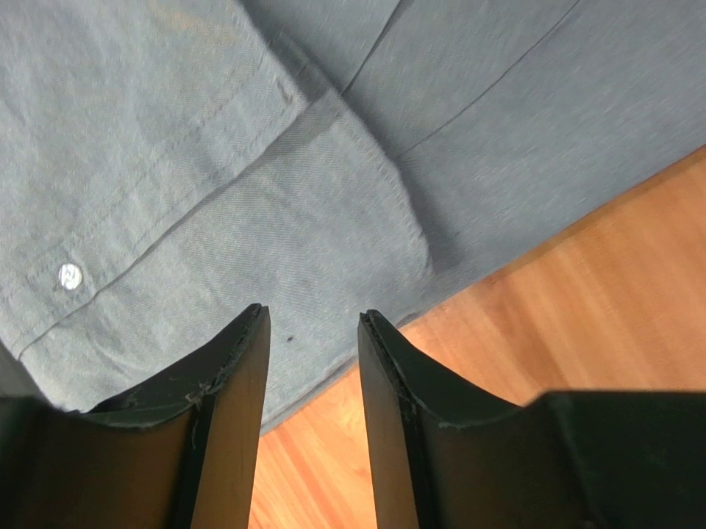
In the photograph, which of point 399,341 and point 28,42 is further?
point 28,42

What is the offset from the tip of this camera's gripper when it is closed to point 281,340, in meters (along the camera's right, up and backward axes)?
(-0.019, -0.017, -0.061)

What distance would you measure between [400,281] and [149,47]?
5.44 inches

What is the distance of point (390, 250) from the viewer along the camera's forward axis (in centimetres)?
19.2

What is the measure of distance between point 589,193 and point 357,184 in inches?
3.24

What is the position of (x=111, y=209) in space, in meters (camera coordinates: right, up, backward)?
(-0.109, 0.025, -0.204)

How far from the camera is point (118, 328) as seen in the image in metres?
0.216

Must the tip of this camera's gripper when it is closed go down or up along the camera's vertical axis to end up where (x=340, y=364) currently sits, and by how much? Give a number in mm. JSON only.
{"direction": "down", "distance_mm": 28}

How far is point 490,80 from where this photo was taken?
0.171m

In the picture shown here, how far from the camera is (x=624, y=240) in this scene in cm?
17.4

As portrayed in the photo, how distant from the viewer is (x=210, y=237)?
19.8 centimetres

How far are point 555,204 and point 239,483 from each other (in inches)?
5.58

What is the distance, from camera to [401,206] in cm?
18.8

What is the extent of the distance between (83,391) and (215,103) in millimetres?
156

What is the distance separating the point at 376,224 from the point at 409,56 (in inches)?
2.50

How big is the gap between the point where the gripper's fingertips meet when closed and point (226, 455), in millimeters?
69

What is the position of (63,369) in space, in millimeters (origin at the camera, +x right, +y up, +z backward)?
(-143, -52, -222)

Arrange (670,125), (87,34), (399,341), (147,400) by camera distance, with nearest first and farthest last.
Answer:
(147,400) < (399,341) < (670,125) < (87,34)

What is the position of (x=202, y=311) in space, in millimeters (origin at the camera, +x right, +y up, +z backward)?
(-68, -21, -209)

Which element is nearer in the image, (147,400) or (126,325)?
(147,400)

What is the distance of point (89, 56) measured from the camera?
0.187 meters

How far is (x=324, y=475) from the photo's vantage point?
257 mm

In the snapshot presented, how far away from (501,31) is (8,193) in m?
0.221

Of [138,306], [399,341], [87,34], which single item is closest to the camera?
[399,341]

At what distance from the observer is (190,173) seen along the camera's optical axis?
0.190 meters

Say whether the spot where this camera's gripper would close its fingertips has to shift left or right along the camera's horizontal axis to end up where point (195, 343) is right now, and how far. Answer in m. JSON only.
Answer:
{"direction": "left", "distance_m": 0.060}
